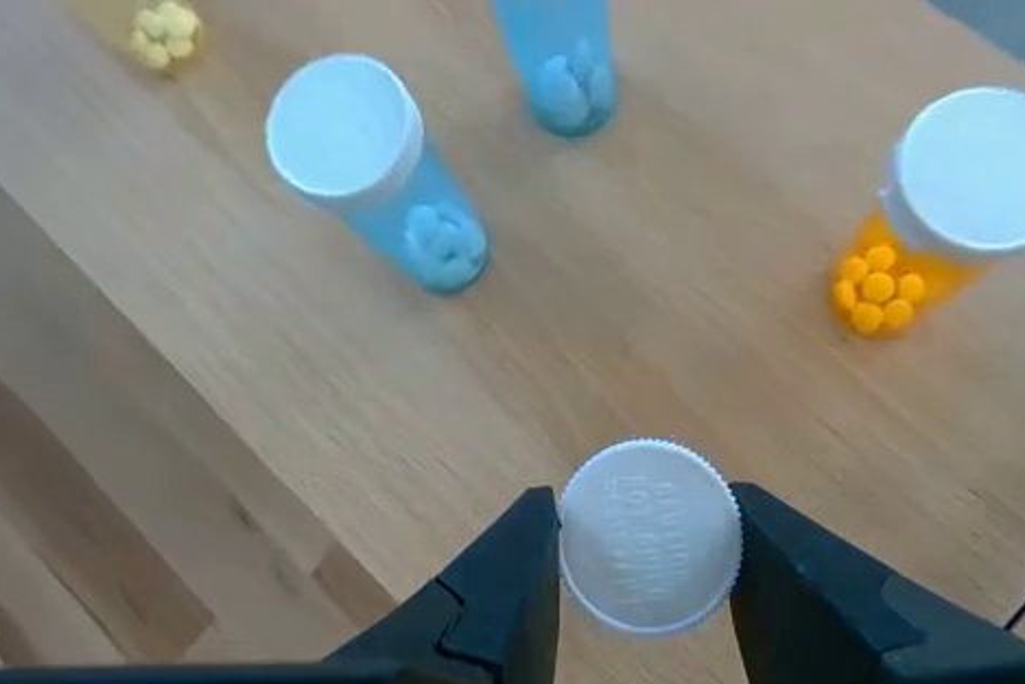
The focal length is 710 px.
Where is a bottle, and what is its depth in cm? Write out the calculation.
Location: (986, 173)
Opposite edges: (900, 136), (986, 271)
Size in the image = √((986 − 900)² + (271 − 136)²) = 160 px
Real size ≈ 2.4 cm
Distance from the camera = focal length × real size ÷ size in the image = 710 × 2.4 ÷ 160 = 10.7 cm
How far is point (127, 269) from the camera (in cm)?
19.0
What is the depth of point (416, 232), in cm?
14.6
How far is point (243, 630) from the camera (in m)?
0.321
